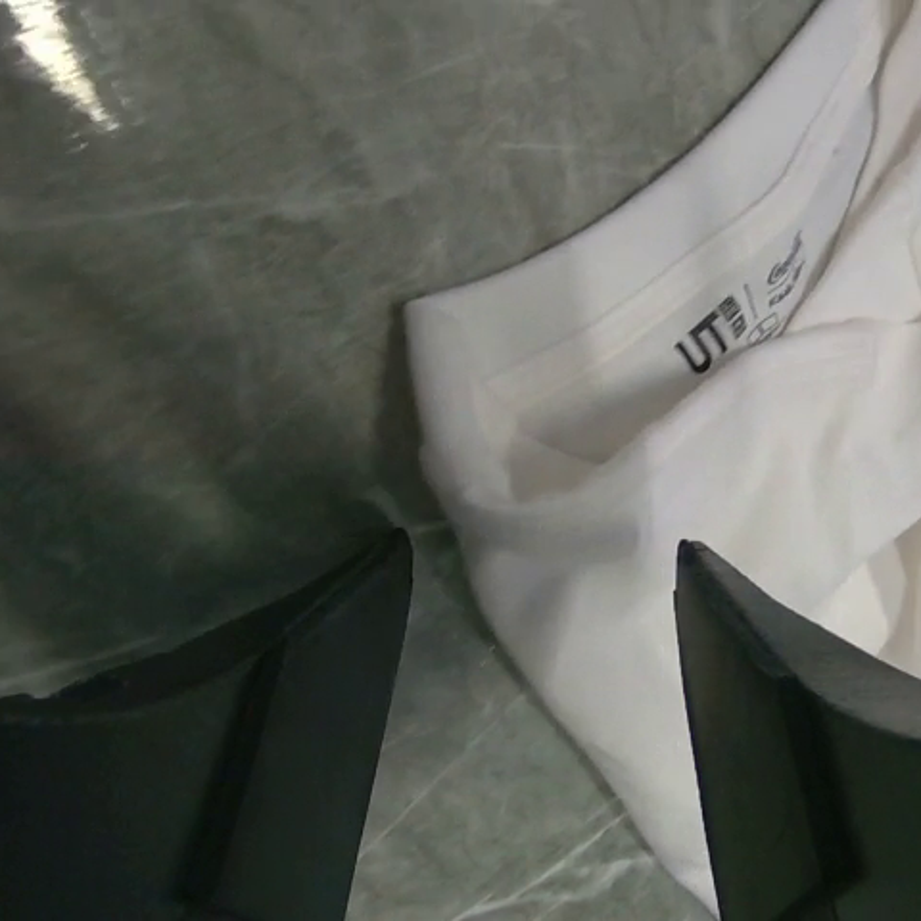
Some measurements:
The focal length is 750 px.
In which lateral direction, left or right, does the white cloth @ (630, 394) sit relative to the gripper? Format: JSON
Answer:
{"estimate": "right"}
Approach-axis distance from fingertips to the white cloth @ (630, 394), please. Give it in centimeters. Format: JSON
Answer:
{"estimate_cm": 4.5}
